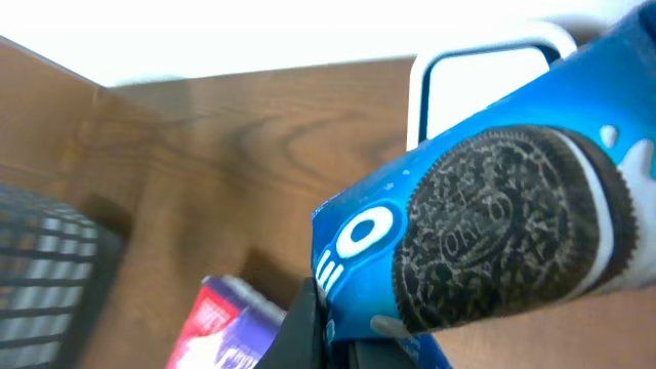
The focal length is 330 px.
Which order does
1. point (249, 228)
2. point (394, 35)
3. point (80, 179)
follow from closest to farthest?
point (394, 35) < point (249, 228) < point (80, 179)

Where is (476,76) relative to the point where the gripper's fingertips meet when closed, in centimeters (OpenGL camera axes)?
(8.6, 9.5, -9.2)

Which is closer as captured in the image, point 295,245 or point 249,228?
point 295,245

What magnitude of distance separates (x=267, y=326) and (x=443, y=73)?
219mm

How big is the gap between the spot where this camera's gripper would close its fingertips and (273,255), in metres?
0.246

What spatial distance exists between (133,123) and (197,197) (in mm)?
270

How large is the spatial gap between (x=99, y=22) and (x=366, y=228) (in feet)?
1.685

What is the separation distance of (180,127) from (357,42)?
0.307 metres

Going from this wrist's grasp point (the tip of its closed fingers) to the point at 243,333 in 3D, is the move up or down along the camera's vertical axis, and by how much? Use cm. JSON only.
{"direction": "down", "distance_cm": 7.9}

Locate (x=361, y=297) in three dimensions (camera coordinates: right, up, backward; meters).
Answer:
(0.008, -0.024, -0.069)

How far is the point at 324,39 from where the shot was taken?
1.098 feet

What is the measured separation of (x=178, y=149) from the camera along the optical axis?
1.588 ft

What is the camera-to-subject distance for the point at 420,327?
0.212 feet

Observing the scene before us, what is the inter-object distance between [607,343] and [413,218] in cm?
20.4

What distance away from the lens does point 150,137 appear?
54.0 centimetres

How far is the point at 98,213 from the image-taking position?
0.556 metres

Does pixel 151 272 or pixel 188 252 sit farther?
pixel 151 272

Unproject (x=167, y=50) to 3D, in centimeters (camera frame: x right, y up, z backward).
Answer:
(-21.7, 18.2, -45.5)

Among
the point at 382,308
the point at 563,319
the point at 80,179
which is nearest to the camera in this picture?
the point at 382,308

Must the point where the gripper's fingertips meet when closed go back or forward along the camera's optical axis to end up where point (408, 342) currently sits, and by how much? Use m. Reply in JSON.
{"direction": "back", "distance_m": 0.027}

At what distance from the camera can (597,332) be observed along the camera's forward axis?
0.627ft

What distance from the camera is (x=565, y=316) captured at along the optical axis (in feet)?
0.657

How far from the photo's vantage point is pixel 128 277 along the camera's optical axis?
0.454 m

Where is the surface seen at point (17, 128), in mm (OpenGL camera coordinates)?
(-606, 107, -650)

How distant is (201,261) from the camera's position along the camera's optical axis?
38.6cm

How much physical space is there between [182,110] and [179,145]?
0.062 meters

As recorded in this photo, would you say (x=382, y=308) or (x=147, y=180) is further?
(x=147, y=180)
